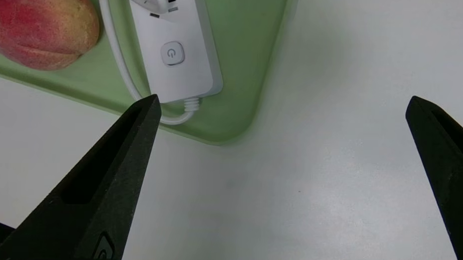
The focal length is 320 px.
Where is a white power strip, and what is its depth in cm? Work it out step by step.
Pixel: (175, 33)
Edges: (136, 29), (207, 13)
Span in the image = sqrt((207 - 136)^2 + (29 - 13)^2) = 73 px
True span ≈ 5.3 cm
Depth = focal length * true span / span in the image = 320 * 5.3 / 73 = 23.2 cm
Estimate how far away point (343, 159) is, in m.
0.251
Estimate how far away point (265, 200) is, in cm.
26.5
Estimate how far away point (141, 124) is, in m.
0.100
